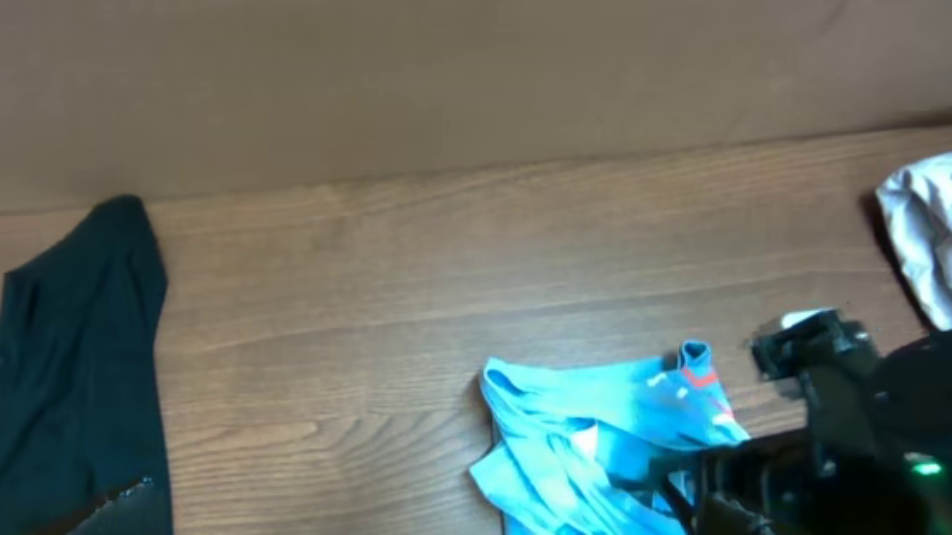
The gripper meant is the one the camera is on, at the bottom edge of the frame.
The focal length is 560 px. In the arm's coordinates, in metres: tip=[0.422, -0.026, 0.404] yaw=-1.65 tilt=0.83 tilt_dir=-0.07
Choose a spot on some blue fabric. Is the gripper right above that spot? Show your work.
Blue fabric: at (598, 420)
Where the gripper would land: (437, 525)
Gap right in the picture ≈ 0.133 m
Gap up in the picture ≈ 0.082 m
Picture right, in the arm's axes = (cos(yaw), sin(yaw)) = (cos(-1.65), sin(-1.65)) = (-0.079, -0.997)
Picture up, in the arm's axes = (-sin(yaw), cos(yaw)) = (0.997, -0.079)
Move = gap right × picture right + gap up × picture up = 0.133 × (-0.079, -0.997) + 0.082 × (0.997, -0.079) = (0.071, -0.139) m
Target = tip + move = (0.422, -0.026) + (0.071, -0.139) = (0.493, -0.165) m
Distance to move = √(0.071² + (-0.139)²) = 0.156 m
Lined up (within 0.02 m)? 0.156 ≥ 0.02, so no
